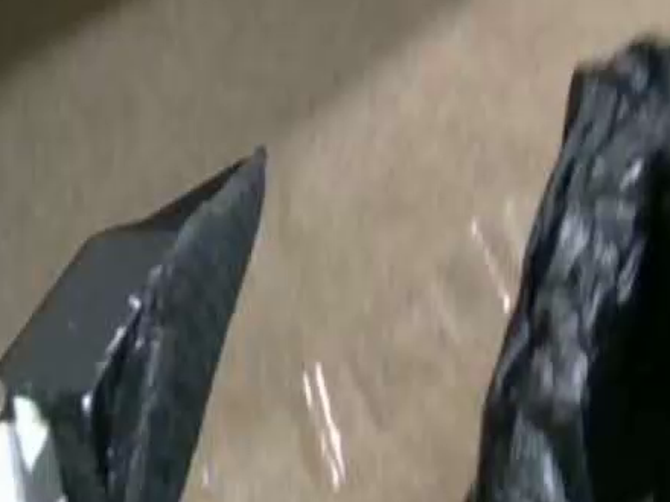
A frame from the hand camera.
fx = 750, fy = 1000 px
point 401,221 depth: 523 millimeters
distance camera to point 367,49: 588 millimeters
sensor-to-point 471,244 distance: 515 millimeters
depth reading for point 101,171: 548 millimeters
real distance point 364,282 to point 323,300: 28 millimeters
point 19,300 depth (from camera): 508 millimeters
